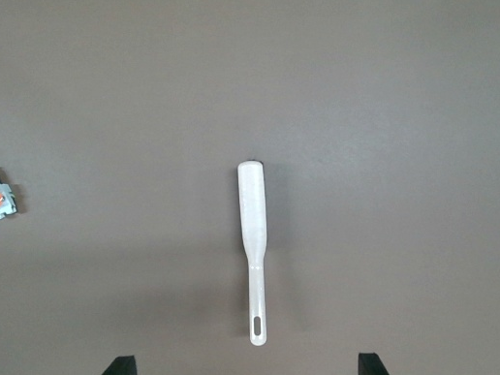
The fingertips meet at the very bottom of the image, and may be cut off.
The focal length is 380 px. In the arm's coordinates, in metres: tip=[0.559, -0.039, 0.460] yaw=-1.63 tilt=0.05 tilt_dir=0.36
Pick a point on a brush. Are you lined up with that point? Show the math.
Brush: at (254, 251)
Going straight down, the gripper lands at: (268, 240)
Offset right in the image ≈ -0.021 m
Offset up in the image ≈ -0.011 m
Image right, in the arm's axes = (cos(yaw), sin(yaw)) = (cos(-1.63), sin(-1.63)) = (-0.059, -0.998)
Image up, in the arm's axes = (-sin(yaw), cos(yaw)) = (0.998, -0.059)
Move = offset right · image right + offset up · image up = -0.021 · (-0.059, -0.998) + (-0.011) · (0.998, -0.059) = (-0.010, 0.022) m
New position = tip + move = (0.559, -0.039) + (-0.010, 0.022) = (0.549, -0.017) m
Distance to move = √((-0.010)² + 0.022²) = 0.024 m
Lined up (within 0.02 m)? 0.024 ≥ 0.02, so no
